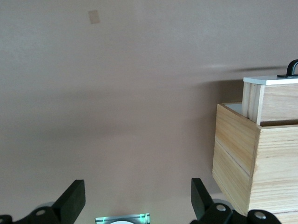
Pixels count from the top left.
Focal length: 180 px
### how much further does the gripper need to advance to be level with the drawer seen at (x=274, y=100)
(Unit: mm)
259 millimetres

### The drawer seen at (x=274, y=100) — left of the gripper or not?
no

